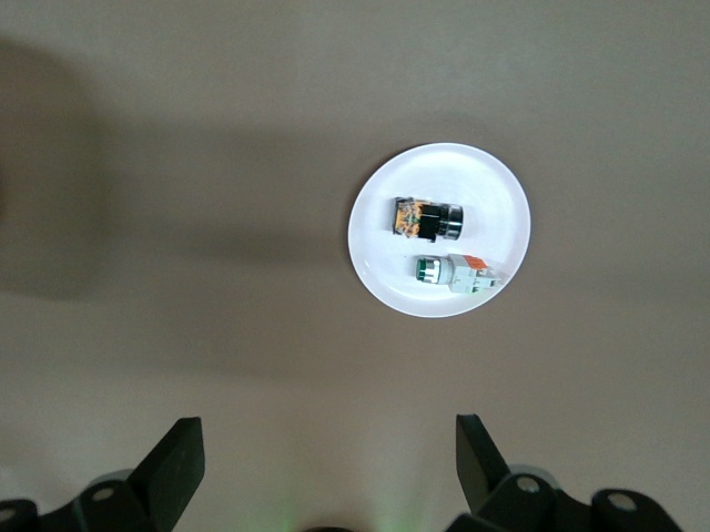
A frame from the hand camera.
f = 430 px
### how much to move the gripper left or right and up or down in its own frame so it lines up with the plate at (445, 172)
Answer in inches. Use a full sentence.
It's 3.9 inches right and 4.8 inches up in the gripper's frame.

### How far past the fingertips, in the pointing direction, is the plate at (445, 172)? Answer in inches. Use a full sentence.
Only counting the approach direction, the plate at (445, 172) is forward of the fingertip plane by 10.7 inches.

